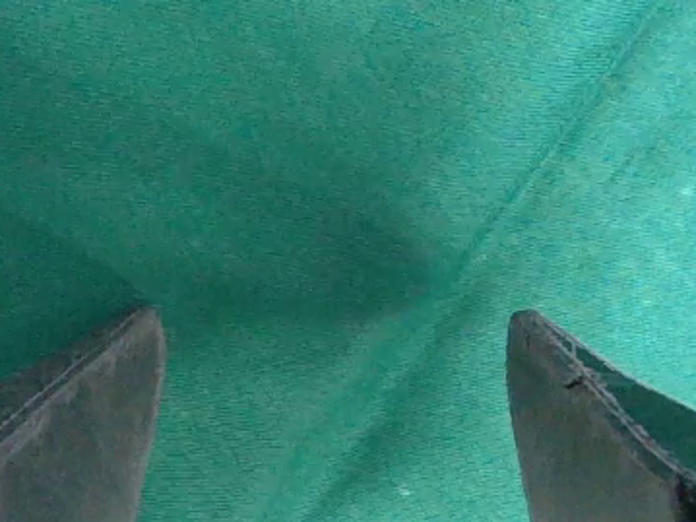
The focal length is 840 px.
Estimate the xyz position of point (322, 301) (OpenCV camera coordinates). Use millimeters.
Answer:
(-5, 8, 163)

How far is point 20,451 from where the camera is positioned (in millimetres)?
90

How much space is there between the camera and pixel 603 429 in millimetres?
89

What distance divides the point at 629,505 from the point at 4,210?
3.92 inches

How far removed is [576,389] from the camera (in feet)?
0.34

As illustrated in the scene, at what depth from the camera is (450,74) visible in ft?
0.50

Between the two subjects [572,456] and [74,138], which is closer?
[572,456]

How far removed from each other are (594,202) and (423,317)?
1.64 inches

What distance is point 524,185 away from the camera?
16.8 centimetres

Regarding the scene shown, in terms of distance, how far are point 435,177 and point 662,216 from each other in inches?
1.91

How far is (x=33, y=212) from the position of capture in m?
0.13

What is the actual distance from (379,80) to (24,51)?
0.06m

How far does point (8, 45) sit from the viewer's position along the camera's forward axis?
12.0cm

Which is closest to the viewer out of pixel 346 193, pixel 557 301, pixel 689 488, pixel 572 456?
pixel 689 488

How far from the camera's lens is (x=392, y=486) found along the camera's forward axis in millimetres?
188

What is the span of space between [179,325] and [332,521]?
0.07 metres

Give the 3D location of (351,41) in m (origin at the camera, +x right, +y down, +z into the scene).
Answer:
(0.001, -0.037, 0.142)

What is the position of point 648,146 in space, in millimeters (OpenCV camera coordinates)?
(60, -23, 165)

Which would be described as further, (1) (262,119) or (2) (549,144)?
(2) (549,144)

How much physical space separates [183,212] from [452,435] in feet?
0.26

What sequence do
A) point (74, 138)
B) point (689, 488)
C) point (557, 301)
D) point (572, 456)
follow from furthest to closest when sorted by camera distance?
point (557, 301)
point (74, 138)
point (572, 456)
point (689, 488)

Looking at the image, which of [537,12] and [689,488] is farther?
[537,12]

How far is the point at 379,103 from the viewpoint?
15.0cm
